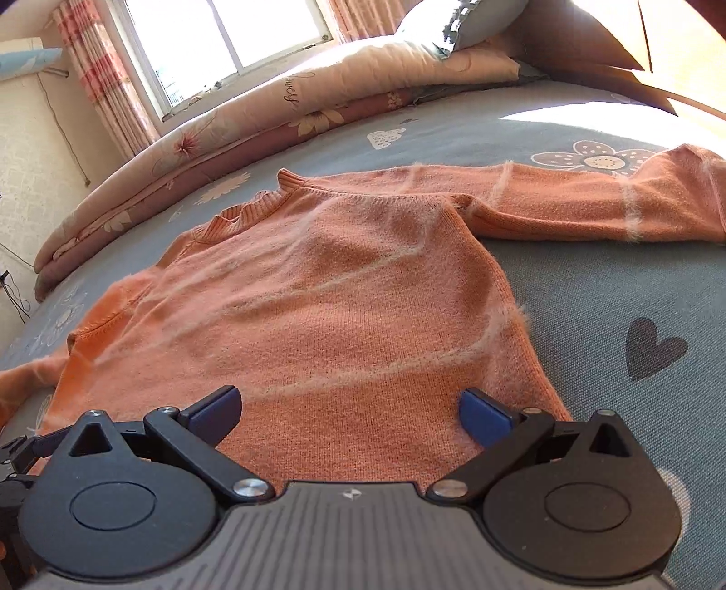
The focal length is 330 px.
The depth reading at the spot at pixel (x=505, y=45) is 63.3 cm.
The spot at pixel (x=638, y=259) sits 15.3 cm from the camera.
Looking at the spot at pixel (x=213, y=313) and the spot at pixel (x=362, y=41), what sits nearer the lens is the spot at pixel (x=213, y=313).
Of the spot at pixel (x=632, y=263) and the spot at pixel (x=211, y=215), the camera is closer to the spot at pixel (x=632, y=263).
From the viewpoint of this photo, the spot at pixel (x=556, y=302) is 16.1 cm away.
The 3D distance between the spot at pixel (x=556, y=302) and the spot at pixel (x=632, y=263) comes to 6.7 cm.
